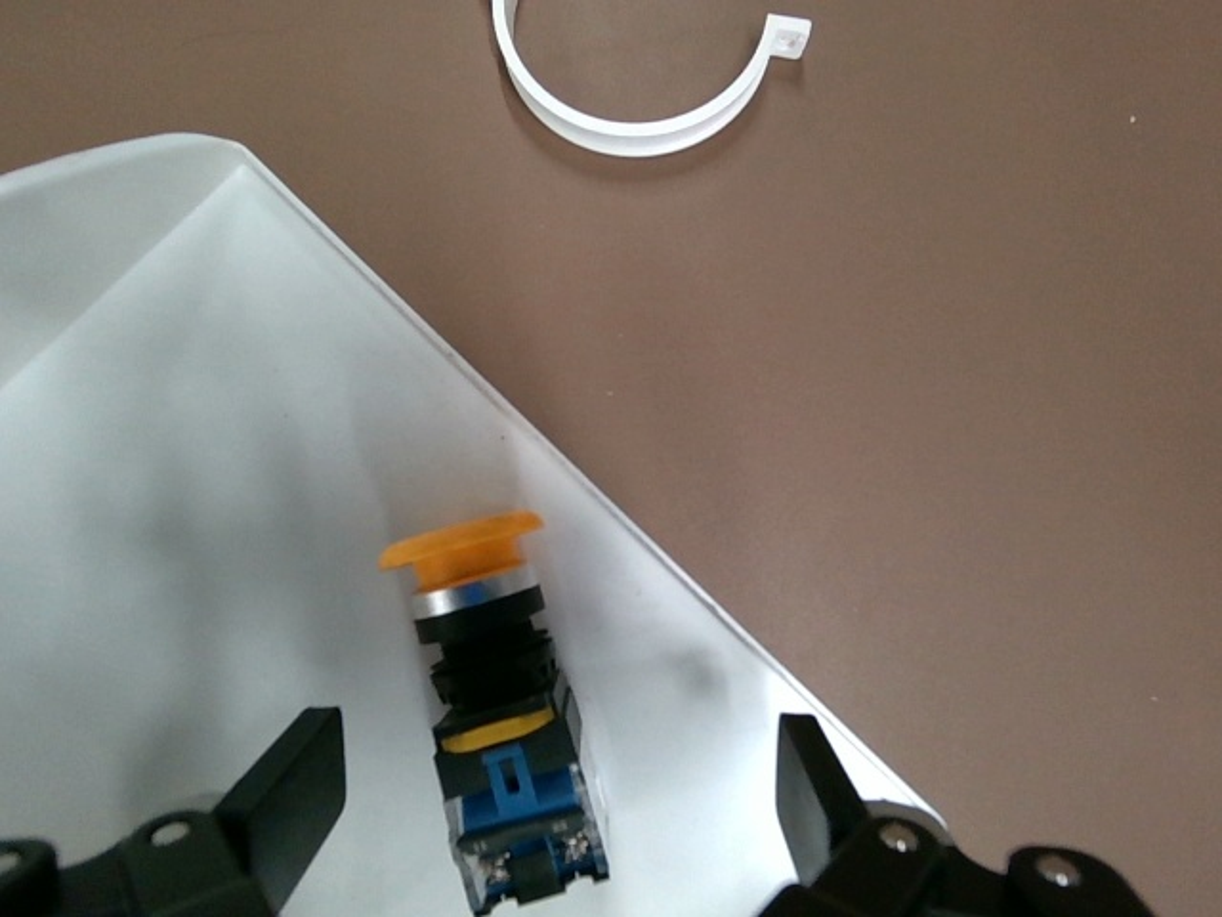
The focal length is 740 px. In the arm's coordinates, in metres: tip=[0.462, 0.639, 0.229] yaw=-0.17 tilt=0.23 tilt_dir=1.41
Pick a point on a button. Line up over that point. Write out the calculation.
Button: pixel (493, 707)
Where the gripper would land: (567, 730)
Error right in the image: about -0.015 m
Error up in the image: about 0.008 m
Image right, in the arm's axes = (cos(yaw), sin(yaw)) = (cos(-0.17), sin(-0.17)) = (0.986, -0.169)
Image up, in the arm's axes = (-sin(yaw), cos(yaw)) = (0.169, 0.986)
Move = error right * image right + error up * image up = -0.015 * (0.986, -0.169) + 0.008 * (0.169, 0.986) = (-0.013, 0.010) m
Target = tip + move = (0.462, 0.639) + (-0.013, 0.010) = (0.449, 0.649) m
Distance to move = sqrt((-0.013)^2 + 0.010^2) = 0.016 m
Lined up before moving (within 0.02 m)? 0.016 < 0.02, so yes
